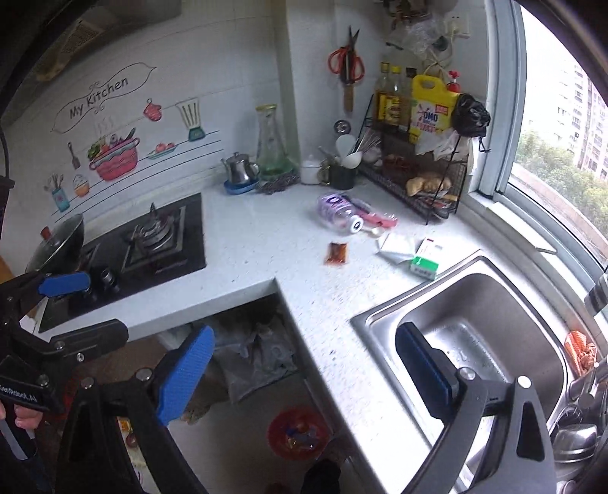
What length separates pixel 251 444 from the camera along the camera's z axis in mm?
796

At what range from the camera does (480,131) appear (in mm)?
361

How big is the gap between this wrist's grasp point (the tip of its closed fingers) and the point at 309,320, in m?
0.272

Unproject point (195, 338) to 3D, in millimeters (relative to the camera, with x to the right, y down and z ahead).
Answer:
(-50, 36, 92)

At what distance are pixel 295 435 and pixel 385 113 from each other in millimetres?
1304

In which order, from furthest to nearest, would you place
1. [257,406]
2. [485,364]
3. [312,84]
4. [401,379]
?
[257,406]
[312,84]
[485,364]
[401,379]

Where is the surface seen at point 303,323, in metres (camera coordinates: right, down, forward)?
(-0.004, 0.110, 0.388)

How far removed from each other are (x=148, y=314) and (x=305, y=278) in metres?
0.357

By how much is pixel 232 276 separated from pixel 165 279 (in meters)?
0.177

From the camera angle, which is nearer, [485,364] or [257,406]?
[485,364]

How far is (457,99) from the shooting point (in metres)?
0.374

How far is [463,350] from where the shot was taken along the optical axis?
1.603ft

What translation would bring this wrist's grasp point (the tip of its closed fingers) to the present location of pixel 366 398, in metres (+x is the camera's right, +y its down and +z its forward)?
(0.087, 0.165, 0.154)

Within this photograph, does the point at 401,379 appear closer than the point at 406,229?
Yes

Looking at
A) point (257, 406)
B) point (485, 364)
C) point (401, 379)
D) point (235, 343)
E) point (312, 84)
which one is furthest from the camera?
point (257, 406)

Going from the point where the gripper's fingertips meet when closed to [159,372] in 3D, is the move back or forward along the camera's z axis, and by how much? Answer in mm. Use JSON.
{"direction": "back", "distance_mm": 62}

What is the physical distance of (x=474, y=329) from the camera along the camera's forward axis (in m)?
0.502

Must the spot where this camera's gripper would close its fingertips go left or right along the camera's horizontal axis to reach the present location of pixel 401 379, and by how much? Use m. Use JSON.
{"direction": "right", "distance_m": 0.142}

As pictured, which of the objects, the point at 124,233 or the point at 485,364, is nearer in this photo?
the point at 485,364

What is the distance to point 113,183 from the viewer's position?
633 mm

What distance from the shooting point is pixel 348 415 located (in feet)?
0.880

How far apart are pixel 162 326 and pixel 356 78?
905 millimetres

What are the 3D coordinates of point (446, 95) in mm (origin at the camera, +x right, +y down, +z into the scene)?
(353, -411, 393)

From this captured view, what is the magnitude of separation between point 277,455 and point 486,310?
1002 millimetres

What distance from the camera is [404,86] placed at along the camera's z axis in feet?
1.667

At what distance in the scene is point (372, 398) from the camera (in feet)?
0.930

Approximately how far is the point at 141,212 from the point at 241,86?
1.978ft
